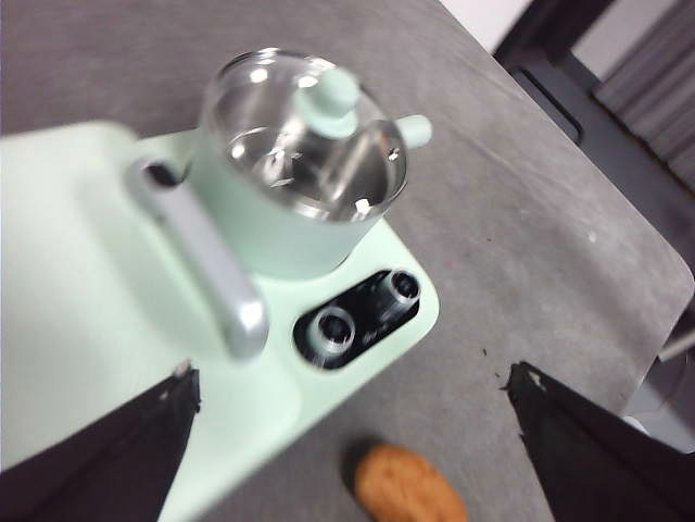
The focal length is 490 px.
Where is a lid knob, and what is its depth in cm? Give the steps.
Position in the image: (324, 103)
Opposite edges: (307, 124), (359, 87)
Size in the image = √((359 - 307)² + (124 - 87)²) = 64 px
Physical size ≈ 4.5 cm
Distance = focal length · physical size / size in the image = 490 · 4.5 / 64 = 34.5 cm
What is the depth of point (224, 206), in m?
0.34
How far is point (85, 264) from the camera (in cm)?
29.6
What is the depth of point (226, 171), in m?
0.32
